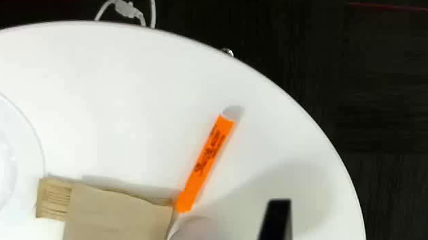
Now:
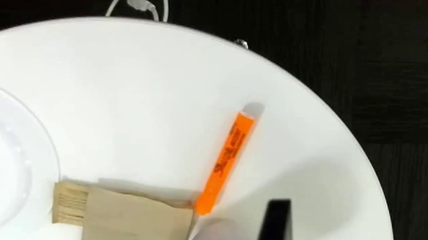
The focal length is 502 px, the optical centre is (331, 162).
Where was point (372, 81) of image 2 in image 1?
[354, 92]
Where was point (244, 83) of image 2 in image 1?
[224, 87]
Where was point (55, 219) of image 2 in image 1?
[38, 214]
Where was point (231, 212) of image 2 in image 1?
[209, 210]
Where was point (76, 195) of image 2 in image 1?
[60, 191]
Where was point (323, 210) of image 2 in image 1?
[299, 211]
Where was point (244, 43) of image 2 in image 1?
[229, 51]
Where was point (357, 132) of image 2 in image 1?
[339, 142]
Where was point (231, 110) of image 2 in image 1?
[212, 113]
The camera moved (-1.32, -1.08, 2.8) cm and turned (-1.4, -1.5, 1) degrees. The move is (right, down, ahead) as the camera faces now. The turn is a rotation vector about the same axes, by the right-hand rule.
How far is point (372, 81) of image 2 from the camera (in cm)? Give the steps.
In image 1: (354, 92)
Lens distortion: small
Corrected for the turn = (354, 92) rotated by (1.4, 1.5, -1) degrees = (366, 79)
Parallax in x = 366 - 372 = -6 px, too small to triangulate
Depth by eye ≈ 134.9 cm
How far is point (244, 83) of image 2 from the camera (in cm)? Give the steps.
In image 1: (224, 87)
Lens distortion: small
Corrected for the turn = (224, 87) rotated by (1.4, 1.5, -1) degrees = (236, 77)
Parallax in x = 236 - 244 = -8 px, too small to triangulate
Depth by eye ≈ 51.4 cm
